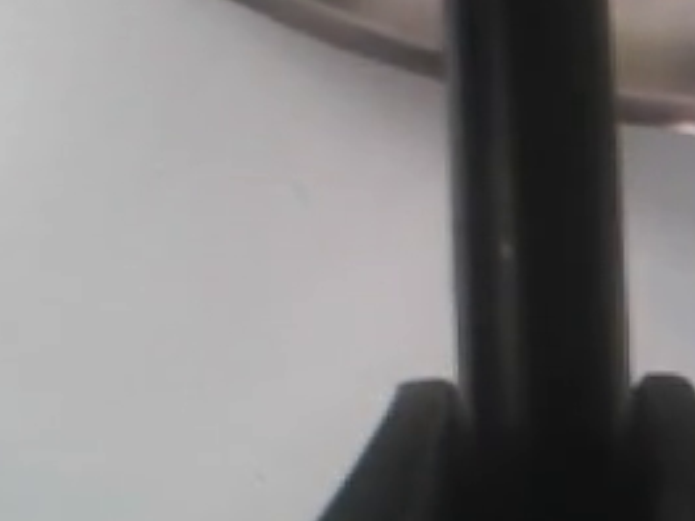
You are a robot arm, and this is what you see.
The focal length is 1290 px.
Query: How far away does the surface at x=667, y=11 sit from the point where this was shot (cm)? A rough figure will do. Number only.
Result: 14
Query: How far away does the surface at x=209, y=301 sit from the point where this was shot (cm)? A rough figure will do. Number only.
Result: 17
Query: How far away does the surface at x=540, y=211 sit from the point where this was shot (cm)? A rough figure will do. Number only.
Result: 11
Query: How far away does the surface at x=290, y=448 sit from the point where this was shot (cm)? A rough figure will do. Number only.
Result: 18
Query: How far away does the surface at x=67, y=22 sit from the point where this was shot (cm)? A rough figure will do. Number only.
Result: 17
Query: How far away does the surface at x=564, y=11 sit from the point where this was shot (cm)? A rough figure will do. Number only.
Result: 11
